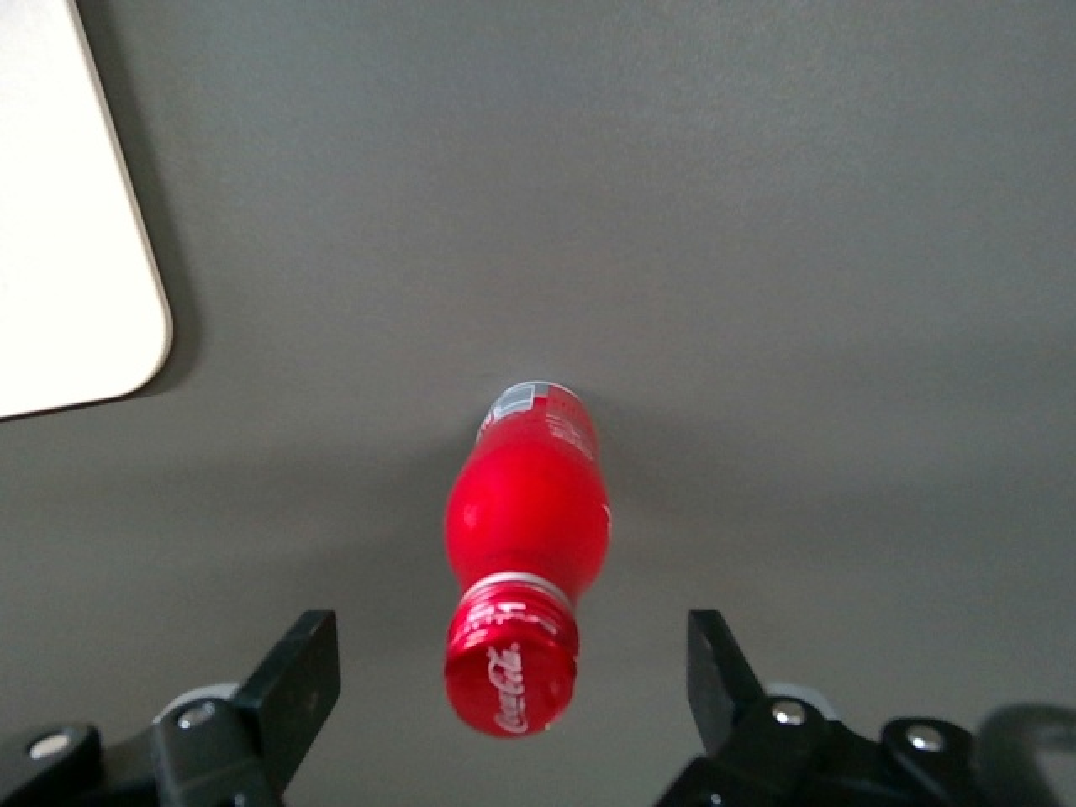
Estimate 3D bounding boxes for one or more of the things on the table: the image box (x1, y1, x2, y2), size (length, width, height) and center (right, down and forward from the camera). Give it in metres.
red coca-cola bottle: [444, 382, 610, 738]; [0.045, 0.037, 0.184]; [-0.002, 0.023, 0.211] m

